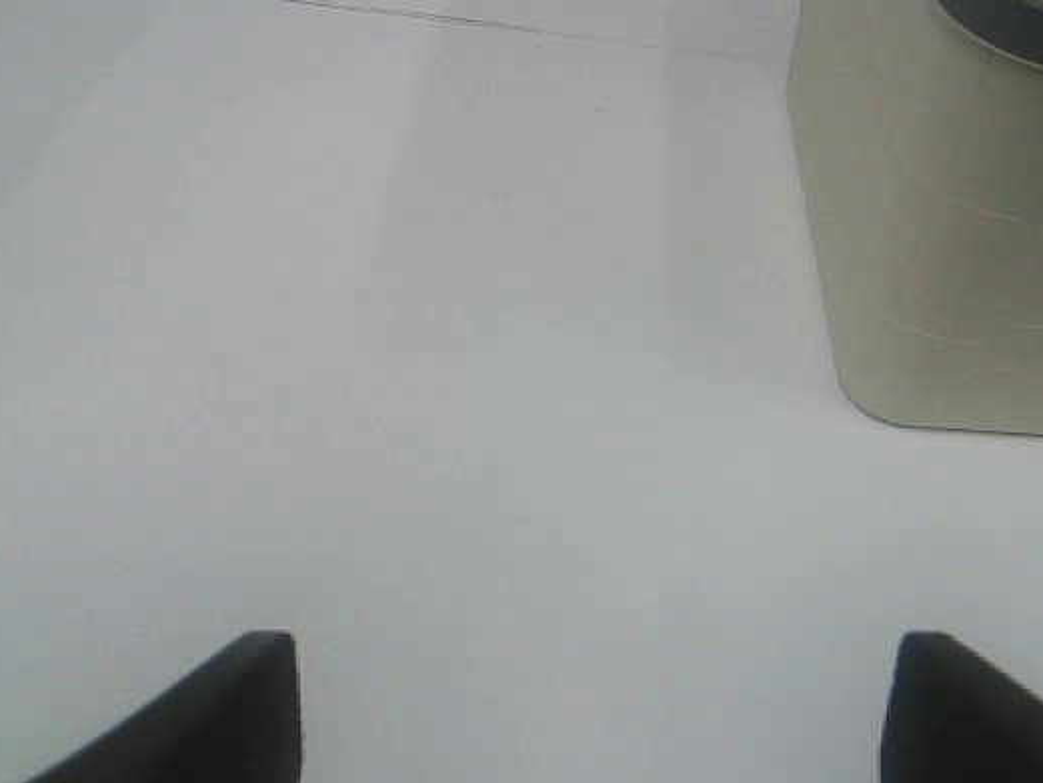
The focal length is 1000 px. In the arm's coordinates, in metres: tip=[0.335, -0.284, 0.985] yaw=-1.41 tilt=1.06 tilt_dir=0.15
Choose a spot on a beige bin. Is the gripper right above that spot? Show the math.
Beige bin: pixel (1019, 171)
Spot straight below the gripper: below the image
Offset right in the image ≈ 0.145 m
Offset up in the image ≈ 0.227 m
Image right, in the arm's axes = (cos(yaw), sin(yaw)) = (cos(-1.41), sin(-1.41)) = (0.160, -0.987)
Image up, in the arm's axes = (-sin(yaw), cos(yaw)) = (0.987, 0.160)
Move = offset right × image right + offset up × image up = 0.145 × (0.160, -0.987) + 0.227 × (0.987, 0.160) = (0.247, -0.107) m
Goal = tip + move = (0.335, -0.284) + (0.247, -0.107) = (0.582, -0.391) m
Length of the move = √(0.247² + (-0.107)²) = 0.269 m
Lined up (within 0.02 m)? 0.269 ≥ 0.02, so no
